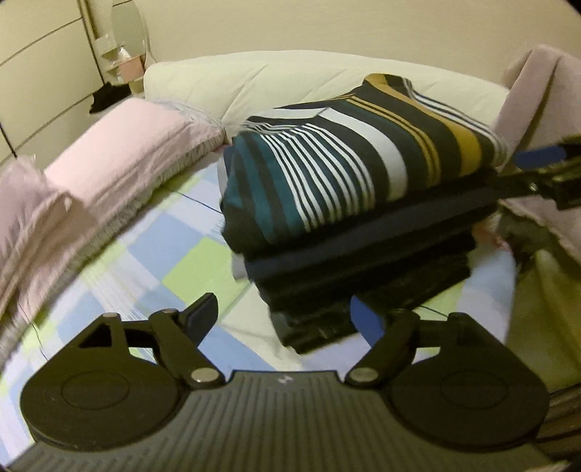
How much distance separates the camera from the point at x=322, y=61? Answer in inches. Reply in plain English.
The camera is separated from the point at x=322, y=61 by 22.6 in.
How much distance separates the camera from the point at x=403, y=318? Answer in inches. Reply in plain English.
The camera is separated from the point at x=403, y=318 by 3.5 in.
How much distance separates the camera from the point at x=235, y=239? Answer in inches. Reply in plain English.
The camera is separated from the point at x=235, y=239 by 8.0 in.
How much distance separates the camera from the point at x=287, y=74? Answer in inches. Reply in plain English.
The camera is separated from the point at x=287, y=74 by 23.7 in.
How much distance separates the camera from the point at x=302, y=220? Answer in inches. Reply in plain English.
The camera is separated from the point at x=302, y=220 by 7.9 in.
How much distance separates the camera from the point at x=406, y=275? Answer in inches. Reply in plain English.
The camera is separated from the point at x=406, y=275 by 12.9 in.
